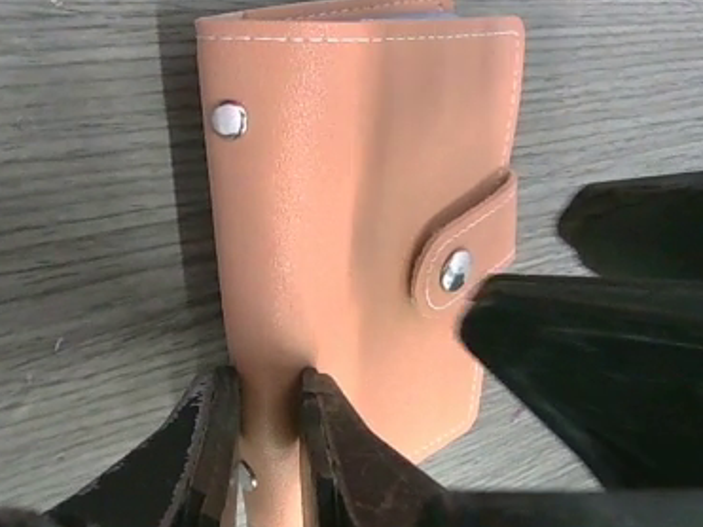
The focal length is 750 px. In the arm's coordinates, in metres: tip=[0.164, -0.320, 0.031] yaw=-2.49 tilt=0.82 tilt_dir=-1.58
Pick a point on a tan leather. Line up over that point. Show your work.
Tan leather: at (368, 165)
Where the gripper would land: (263, 390)
Gap right in the image ≈ 0.019 m
Gap up in the image ≈ 0.045 m
Image right, in the arm's axes = (cos(yaw), sin(yaw)) = (cos(-2.49), sin(-2.49)) = (-0.795, -0.606)
Image up, in the arm's axes = (-sin(yaw), cos(yaw)) = (0.606, -0.795)
Move = gap right · image right + gap up · image up = 0.019 · (-0.795, -0.606) + 0.045 · (0.606, -0.795) = (0.012, -0.047) m
New position = tip + move = (0.164, -0.320) + (0.012, -0.047) = (0.176, -0.367) m
Distance to move = √(0.012² + (-0.047)²) = 0.049 m
Lined up before the move (within 0.02 m)? 0.049 ≥ 0.02, so no
